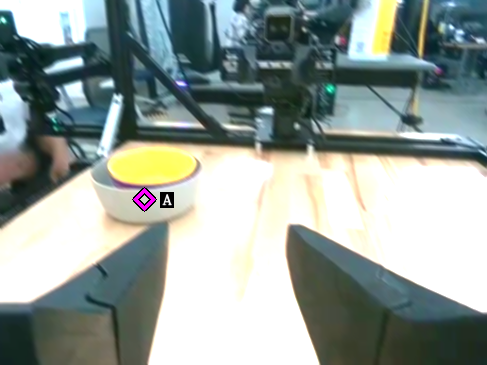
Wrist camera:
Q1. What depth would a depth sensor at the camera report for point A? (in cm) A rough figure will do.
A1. Somewhere near 44 cm.

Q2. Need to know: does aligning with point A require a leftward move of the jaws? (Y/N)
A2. Y

